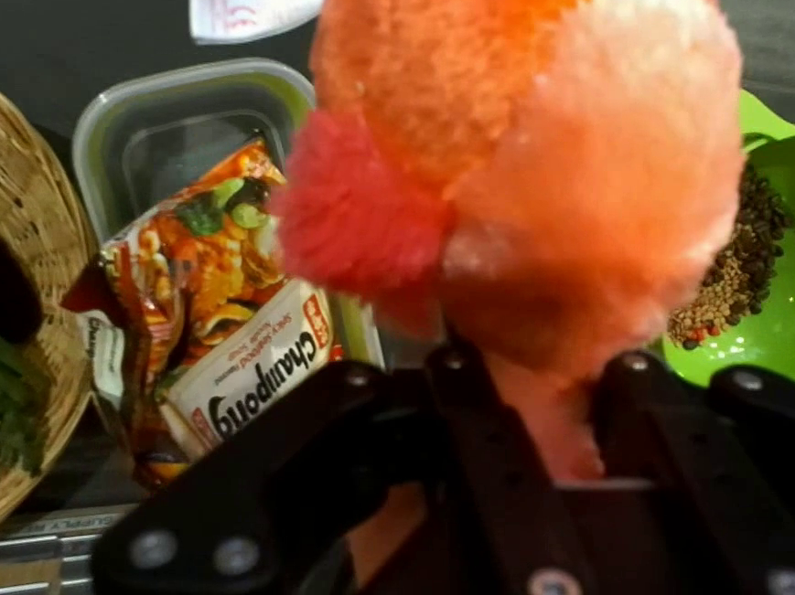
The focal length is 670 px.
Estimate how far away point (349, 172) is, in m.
0.122
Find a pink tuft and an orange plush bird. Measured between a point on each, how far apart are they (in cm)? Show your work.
Pink tuft: pixel (361, 218), depth ≈ 12.2 cm
Orange plush bird: pixel (508, 200), depth ≈ 11.5 cm
Difference across the image ≈ 2.5 cm
Depth difference = 12.2 − 11.5 = 0.7 cm
Total distance = √(difference across the image² + depth difference²) = √(2.5² + 0.7²) = 2.6 cm
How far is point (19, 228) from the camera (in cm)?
32.0
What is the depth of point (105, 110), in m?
0.285
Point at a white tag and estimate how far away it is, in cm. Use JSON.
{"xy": [235, 17], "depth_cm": 34.7}
